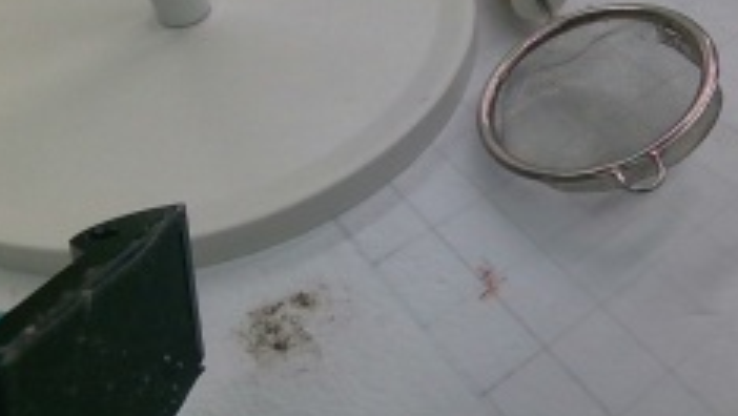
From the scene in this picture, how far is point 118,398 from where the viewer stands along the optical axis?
0.252 ft

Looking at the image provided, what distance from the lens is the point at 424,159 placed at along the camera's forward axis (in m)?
0.21

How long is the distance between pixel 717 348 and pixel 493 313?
2.20 inches

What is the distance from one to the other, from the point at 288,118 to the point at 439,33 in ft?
0.20

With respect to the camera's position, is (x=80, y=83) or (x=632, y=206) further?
(x=80, y=83)

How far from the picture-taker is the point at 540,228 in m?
0.19

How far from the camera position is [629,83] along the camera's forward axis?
223 mm

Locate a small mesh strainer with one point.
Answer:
[600, 96]

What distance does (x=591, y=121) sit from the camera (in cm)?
21.3

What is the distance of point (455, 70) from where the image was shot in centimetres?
21.9

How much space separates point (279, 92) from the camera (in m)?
0.22

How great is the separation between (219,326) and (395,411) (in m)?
0.05

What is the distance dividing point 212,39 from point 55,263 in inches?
3.65

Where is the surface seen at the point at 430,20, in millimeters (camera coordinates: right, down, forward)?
(22, -66, 237)

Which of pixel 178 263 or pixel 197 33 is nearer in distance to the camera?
pixel 178 263

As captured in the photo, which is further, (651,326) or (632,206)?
(632,206)

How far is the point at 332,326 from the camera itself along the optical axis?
0.582 ft

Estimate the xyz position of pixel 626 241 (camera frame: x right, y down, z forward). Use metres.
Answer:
(0.071, 0.009, 0.183)
